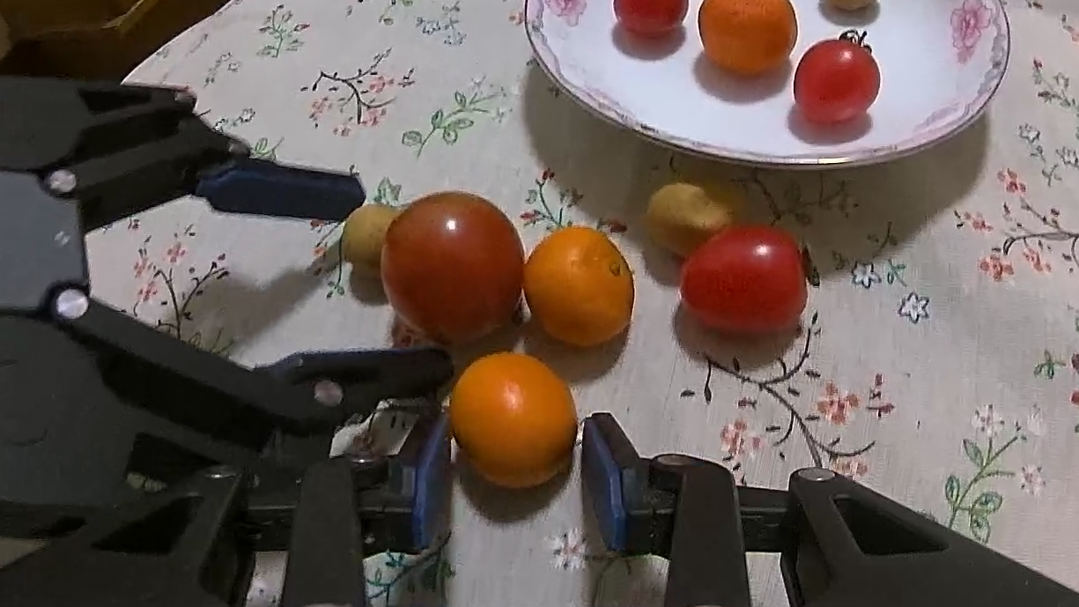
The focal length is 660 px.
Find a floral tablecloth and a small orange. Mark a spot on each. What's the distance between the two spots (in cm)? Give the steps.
Floral tablecloth: at (946, 366), depth: about 15.0 cm
Small orange: at (511, 417), depth: about 13.3 cm
Offset across the image: about 11.8 cm
Depth offset = 15.0 - 13.3 = 1.7 cm
Distance = sqrt(offset across the image^2 + depth offset^2) = sqrt(11.8^2 + 1.7^2) = 11.9 cm
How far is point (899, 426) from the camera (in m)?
0.15
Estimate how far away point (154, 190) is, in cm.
15.7
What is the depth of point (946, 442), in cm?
14.0
